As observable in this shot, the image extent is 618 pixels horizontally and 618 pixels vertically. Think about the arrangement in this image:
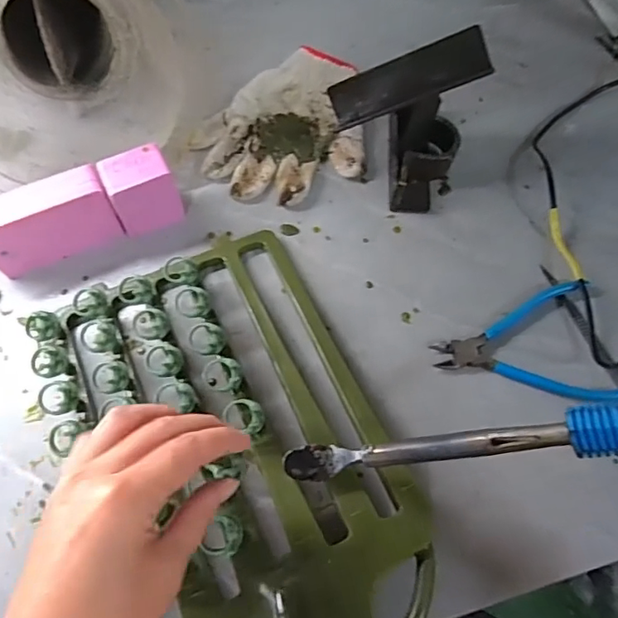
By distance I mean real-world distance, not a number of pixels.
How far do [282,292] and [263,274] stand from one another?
0.084ft

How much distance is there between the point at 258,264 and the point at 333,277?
0.07 meters

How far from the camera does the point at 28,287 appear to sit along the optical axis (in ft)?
1.50

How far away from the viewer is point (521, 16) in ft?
2.11

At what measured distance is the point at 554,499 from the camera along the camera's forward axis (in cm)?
39.7

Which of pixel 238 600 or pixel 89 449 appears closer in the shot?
pixel 89 449

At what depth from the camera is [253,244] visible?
1.534 ft

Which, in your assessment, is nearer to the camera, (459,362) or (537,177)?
(459,362)

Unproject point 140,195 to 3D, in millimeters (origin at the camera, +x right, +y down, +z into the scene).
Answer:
(-142, -95, 440)

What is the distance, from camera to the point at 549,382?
0.41 metres

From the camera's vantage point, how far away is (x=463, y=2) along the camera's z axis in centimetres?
64.9

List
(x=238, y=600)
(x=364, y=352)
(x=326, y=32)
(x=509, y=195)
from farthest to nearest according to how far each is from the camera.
(x=326, y=32) > (x=509, y=195) > (x=364, y=352) > (x=238, y=600)

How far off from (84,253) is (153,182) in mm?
105

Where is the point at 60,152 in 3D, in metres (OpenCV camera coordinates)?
(-0.230, -0.145, 0.481)

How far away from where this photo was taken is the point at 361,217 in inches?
19.66

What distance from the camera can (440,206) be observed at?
509mm

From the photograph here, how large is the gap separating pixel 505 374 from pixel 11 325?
1.340ft

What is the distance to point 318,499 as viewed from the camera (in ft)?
1.28

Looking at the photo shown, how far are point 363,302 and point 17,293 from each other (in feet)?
0.99

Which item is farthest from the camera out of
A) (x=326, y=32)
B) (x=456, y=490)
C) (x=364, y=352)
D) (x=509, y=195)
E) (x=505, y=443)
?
(x=326, y=32)

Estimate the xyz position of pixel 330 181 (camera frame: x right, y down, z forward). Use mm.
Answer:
(21, -124, 514)

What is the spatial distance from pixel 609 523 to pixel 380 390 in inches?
7.21
